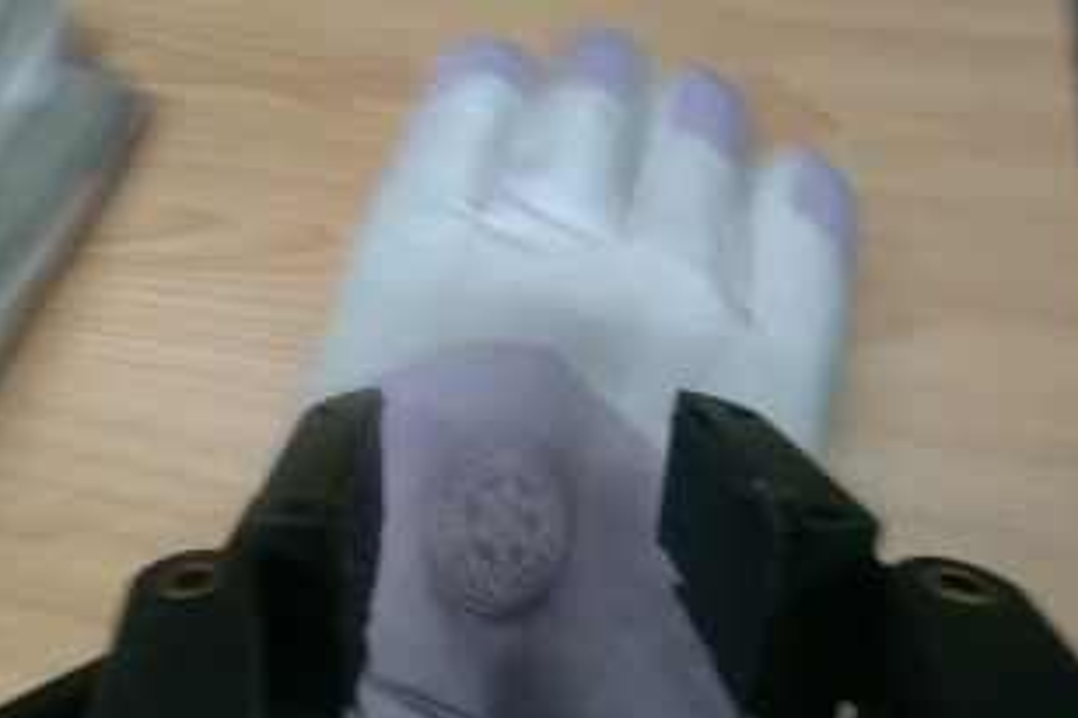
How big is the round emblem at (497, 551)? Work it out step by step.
True size ≈ 2.5 cm
Edges: (497, 450), (497, 611)
Size in pixels = 611 - 450 = 161 px
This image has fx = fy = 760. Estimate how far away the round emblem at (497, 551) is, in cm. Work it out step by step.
Distance = focal length * true size / size in pixels = 760 * 2.5 / 161 = 11.8 cm
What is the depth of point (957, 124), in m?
0.206
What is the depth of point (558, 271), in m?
0.146
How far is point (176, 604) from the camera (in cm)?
6.3
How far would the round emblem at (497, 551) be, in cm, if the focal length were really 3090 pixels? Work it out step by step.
Distance = focal length * true size / size in pixels = 3090 * 2.5 / 161 = 48.0 cm
